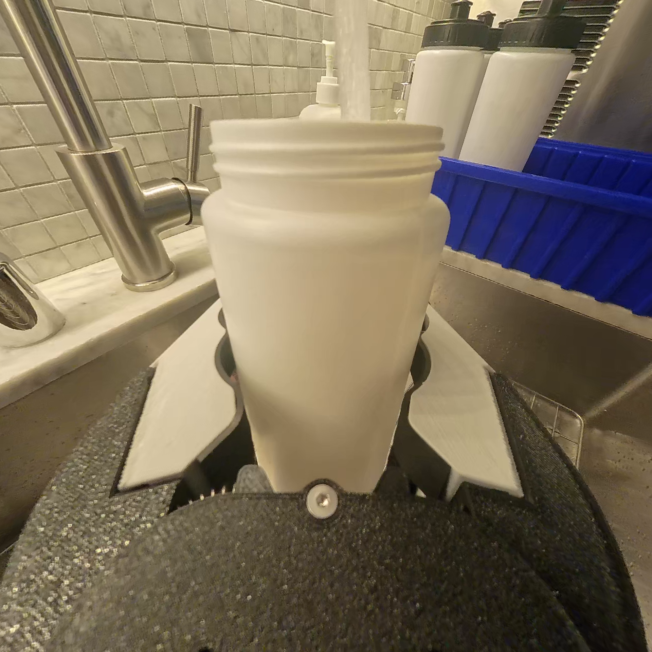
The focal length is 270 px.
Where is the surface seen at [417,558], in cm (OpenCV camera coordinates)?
(1.5, 3.8, 4.5)

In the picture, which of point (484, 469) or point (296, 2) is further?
point (296, 2)

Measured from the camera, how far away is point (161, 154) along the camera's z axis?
1.023 feet

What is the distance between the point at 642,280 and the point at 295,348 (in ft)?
1.225

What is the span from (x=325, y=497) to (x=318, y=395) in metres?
0.032

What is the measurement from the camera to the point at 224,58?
318mm

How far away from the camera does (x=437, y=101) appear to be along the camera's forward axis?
30.8cm

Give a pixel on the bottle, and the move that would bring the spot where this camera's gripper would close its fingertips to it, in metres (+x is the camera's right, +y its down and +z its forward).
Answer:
(324,300), offset (0.000, 0.008, -0.089)

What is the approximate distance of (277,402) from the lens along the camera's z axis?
0.088 metres

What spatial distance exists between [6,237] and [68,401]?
0.523 ft

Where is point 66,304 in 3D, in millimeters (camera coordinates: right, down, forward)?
(-245, -20, 258)

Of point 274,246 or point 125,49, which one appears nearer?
point 274,246

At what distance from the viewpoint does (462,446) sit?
0.216ft

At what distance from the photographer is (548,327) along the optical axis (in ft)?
1.119

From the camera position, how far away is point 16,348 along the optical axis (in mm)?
218

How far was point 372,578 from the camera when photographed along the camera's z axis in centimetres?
4.3

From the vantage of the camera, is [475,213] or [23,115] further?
[475,213]

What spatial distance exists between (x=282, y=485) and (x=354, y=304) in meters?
0.096
